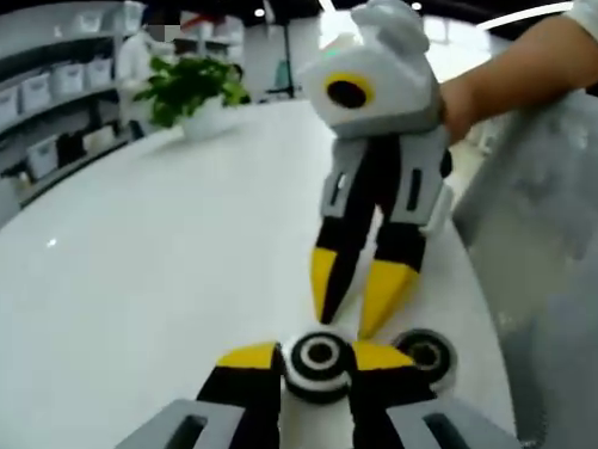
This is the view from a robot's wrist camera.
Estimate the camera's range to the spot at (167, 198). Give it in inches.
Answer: 14.3
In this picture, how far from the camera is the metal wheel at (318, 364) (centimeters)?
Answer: 11.4
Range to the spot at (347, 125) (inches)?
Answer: 6.0
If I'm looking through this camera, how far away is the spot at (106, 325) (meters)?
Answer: 0.157
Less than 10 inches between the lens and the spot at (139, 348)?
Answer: yes
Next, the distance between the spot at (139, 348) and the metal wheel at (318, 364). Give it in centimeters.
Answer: 13.2
